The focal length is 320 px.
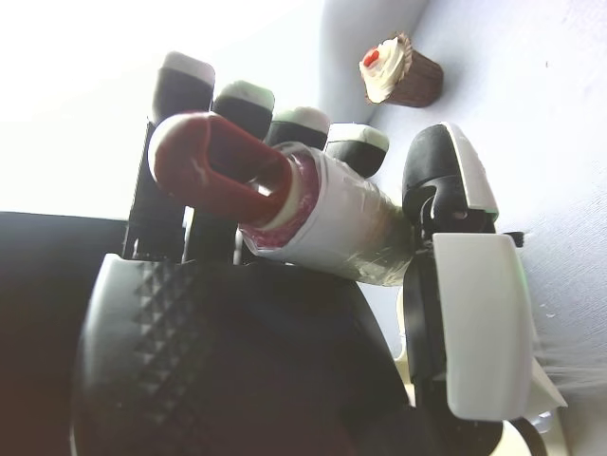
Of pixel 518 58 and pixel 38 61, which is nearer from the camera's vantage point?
pixel 518 58

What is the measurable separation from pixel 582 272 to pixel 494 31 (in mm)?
226

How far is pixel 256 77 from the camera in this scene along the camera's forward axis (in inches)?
16.46

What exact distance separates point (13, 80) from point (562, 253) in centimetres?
60.5

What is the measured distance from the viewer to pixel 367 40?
1.329 feet

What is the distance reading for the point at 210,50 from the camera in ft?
1.286

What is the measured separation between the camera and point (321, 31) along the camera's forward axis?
1.292ft

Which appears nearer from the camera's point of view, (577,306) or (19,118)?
(577,306)

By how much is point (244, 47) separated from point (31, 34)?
24.2 cm

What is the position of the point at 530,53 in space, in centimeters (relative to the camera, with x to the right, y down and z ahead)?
(17.6, -15.8, 24.9)

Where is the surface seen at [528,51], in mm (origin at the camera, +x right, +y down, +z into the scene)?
(175, -161, 250)

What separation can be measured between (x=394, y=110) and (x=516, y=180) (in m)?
0.207

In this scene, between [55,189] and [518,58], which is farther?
[55,189]

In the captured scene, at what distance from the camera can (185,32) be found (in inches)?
14.83

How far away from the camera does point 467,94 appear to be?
307mm

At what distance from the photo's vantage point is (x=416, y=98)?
0.335 metres

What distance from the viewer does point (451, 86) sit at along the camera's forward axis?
1.066ft

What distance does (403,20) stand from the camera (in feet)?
1.277

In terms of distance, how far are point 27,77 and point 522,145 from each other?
1.804 feet

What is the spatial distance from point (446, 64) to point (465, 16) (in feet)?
0.148

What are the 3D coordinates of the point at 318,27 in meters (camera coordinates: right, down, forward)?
(0.005, -0.278, 0.391)

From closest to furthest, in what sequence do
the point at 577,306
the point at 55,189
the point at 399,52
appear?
the point at 577,306
the point at 399,52
the point at 55,189

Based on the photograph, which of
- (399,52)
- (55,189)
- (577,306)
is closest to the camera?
(577,306)
